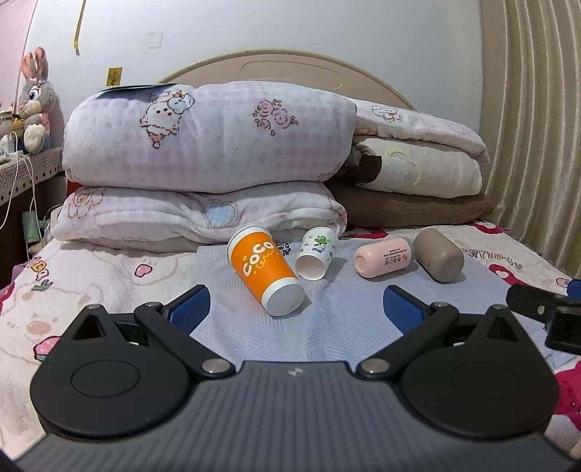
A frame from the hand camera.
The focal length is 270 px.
**Question:** Estimate the offset from the camera to the cup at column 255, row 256 in millimeters, expressed along x right, y down, z forward.
**Answer:** (-55, 42, 382)

